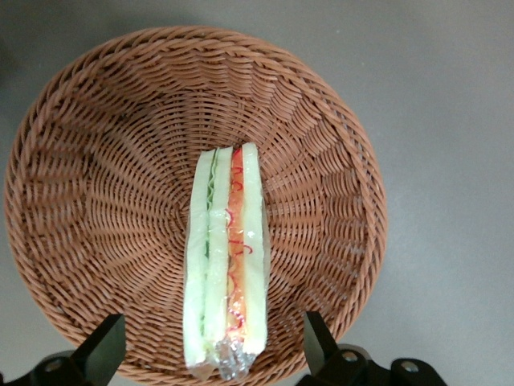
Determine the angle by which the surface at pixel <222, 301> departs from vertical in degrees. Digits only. 47
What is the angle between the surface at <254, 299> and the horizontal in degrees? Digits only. 48
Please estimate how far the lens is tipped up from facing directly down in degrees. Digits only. 12
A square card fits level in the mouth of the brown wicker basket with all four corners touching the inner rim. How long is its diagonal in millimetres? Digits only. 268
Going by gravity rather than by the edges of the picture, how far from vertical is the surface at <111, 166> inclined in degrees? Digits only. 87
